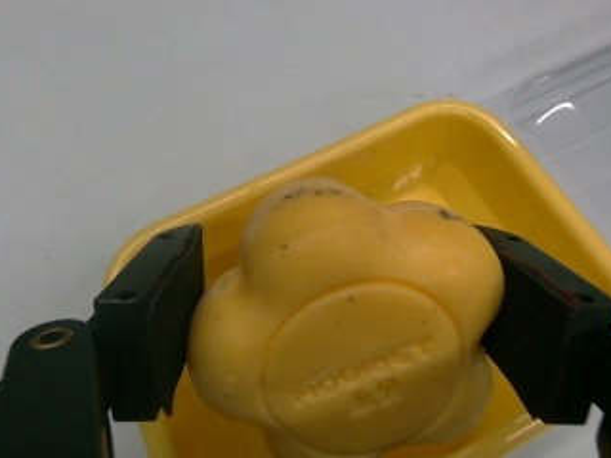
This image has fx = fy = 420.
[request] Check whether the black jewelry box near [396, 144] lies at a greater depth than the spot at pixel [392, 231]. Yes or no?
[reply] no black jewelry box in view
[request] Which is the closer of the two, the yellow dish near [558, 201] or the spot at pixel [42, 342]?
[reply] the spot at pixel [42, 342]
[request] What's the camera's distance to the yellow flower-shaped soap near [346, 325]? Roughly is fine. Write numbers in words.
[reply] seven centimetres
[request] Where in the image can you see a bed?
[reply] no bed visible
